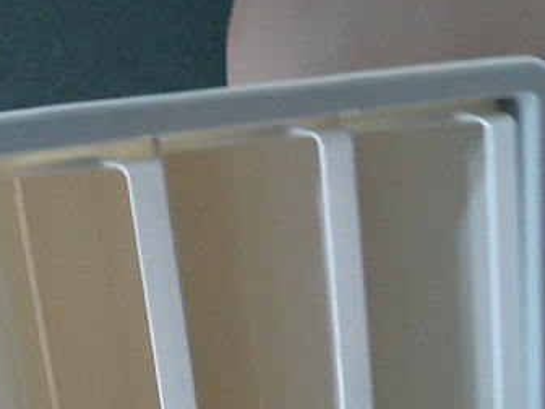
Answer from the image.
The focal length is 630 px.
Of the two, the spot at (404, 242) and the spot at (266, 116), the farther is the spot at (404, 242).
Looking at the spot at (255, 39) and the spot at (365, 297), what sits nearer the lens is the spot at (365, 297).
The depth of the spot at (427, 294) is 27 cm.
